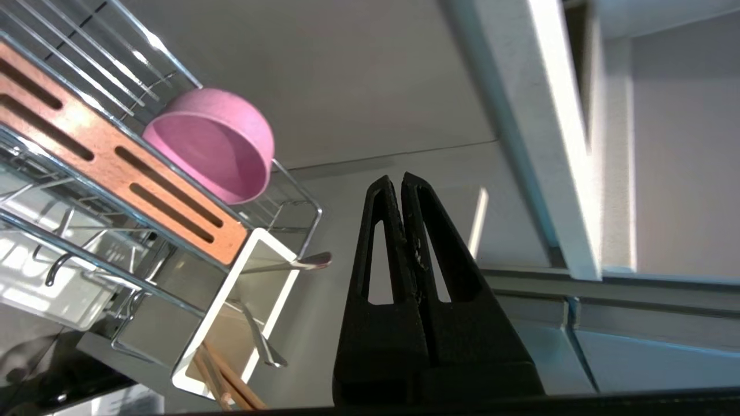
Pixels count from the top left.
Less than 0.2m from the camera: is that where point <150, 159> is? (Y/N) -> N.
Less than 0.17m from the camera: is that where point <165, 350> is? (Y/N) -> N.
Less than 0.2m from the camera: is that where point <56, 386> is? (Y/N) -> N.
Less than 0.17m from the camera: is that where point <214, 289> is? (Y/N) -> N.
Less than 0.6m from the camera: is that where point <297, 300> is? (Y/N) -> Y.
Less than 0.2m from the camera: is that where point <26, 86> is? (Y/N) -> N.
